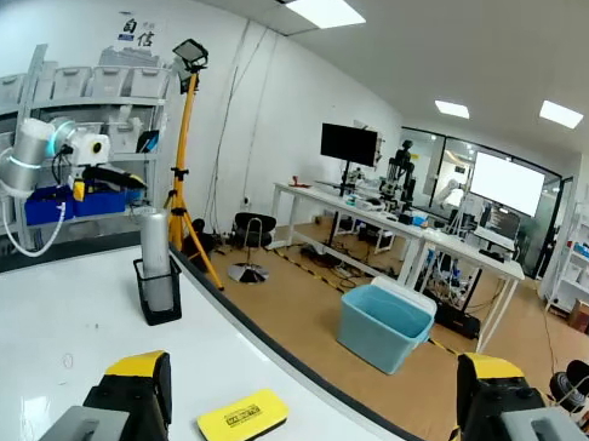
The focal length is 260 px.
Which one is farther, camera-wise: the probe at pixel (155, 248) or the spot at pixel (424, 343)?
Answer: the spot at pixel (424, 343)
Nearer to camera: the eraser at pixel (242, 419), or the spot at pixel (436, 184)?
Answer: the eraser at pixel (242, 419)
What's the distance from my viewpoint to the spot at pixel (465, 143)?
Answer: roughly 4.46 m
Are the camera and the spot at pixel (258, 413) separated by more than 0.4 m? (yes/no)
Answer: no
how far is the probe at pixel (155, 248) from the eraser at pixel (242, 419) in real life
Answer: roughly 0.28 m
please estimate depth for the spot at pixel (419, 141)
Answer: roughly 5.14 m
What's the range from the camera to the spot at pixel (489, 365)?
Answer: roughly 0.06 m
